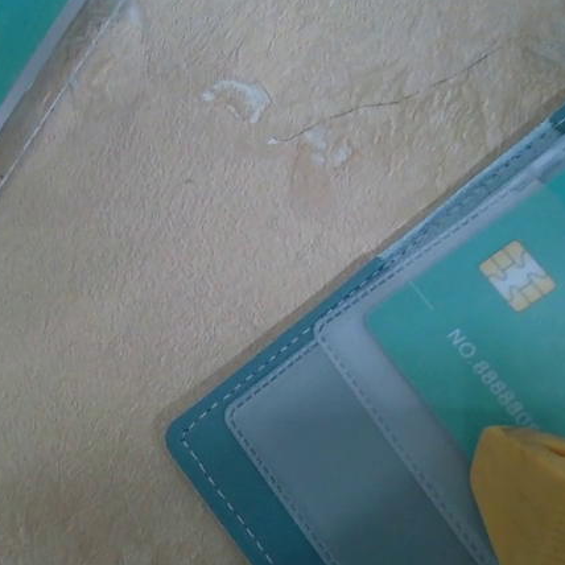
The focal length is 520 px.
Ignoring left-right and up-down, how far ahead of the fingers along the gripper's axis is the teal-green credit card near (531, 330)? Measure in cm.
approx. 1cm
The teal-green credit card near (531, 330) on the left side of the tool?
no
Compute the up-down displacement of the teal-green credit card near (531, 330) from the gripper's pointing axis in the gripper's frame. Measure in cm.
up: 2cm
